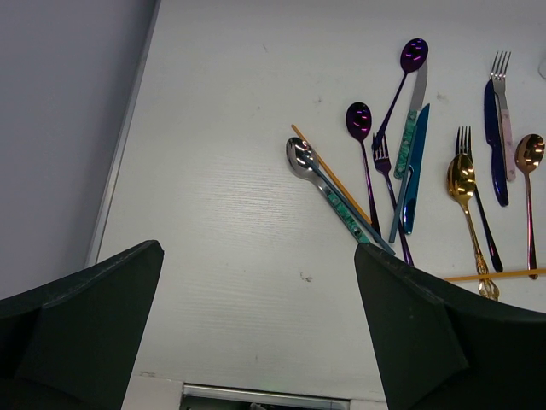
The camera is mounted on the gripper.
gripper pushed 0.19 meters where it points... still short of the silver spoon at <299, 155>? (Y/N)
Y

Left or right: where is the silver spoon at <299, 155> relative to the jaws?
Right for the silver spoon at <299, 155>.

